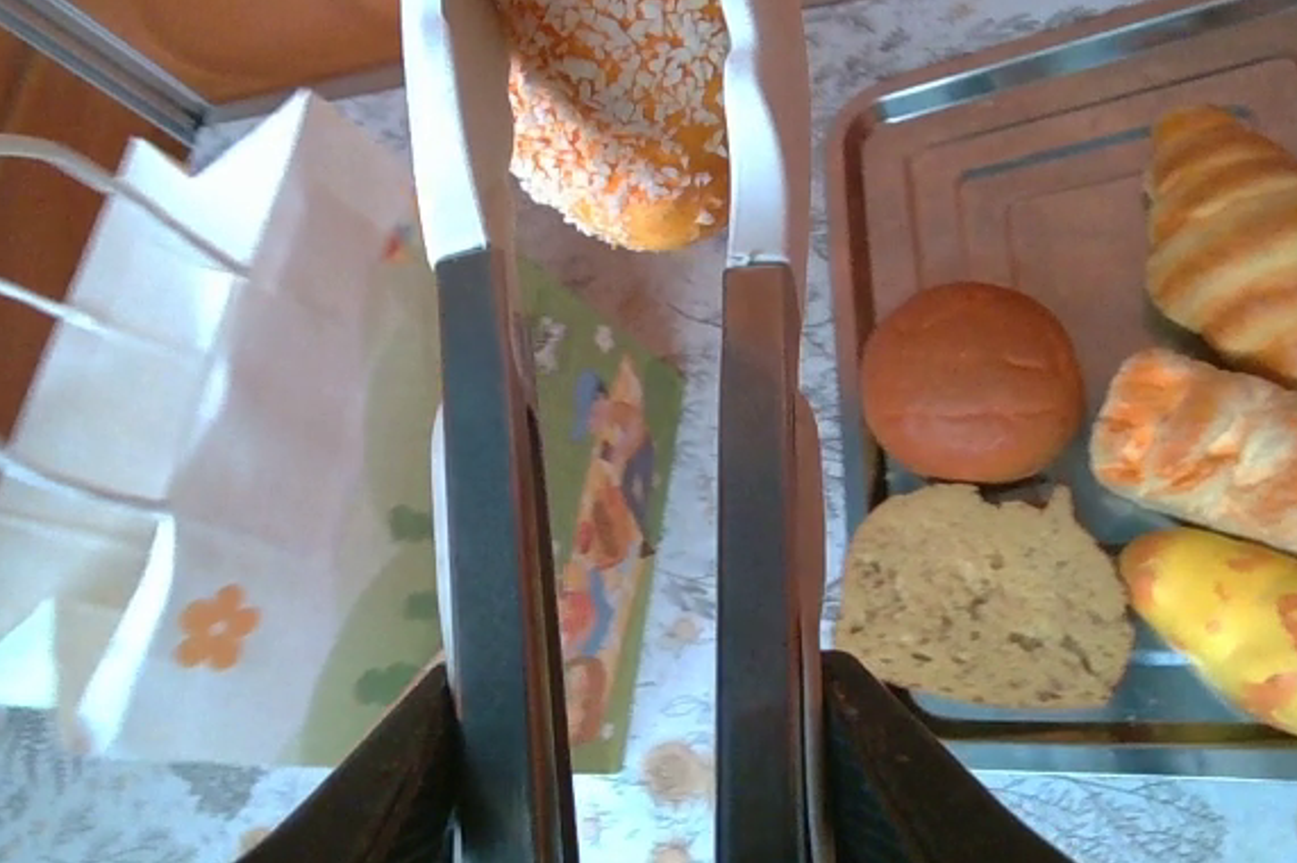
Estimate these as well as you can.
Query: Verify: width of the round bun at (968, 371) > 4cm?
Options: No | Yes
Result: Yes
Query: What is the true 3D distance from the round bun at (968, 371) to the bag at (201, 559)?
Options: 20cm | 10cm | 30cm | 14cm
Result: 30cm
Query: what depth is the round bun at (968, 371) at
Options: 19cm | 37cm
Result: 37cm
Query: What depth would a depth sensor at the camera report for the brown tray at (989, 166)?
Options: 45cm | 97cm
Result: 45cm
